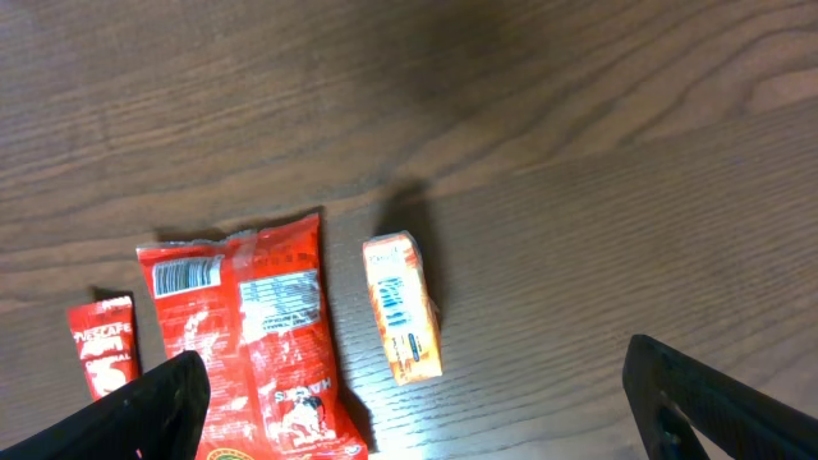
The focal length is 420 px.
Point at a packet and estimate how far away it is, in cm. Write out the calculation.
Location: (399, 295)
Edge pixels: (384, 236), (421, 380)
Size in the image = √((421 - 384)² + (380 - 236)²) = 149 px
Physical size ≈ 7.6 cm
Distance = focal length × physical size / size in the image = 420 × 7.6 / 149 = 21.4 cm
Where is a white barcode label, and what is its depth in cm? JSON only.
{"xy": [183, 275], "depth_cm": 23.5}
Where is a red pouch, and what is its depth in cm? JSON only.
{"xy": [100, 321], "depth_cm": 25.8}
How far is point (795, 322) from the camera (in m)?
0.25
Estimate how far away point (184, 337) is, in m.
0.24
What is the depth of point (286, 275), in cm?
23.7
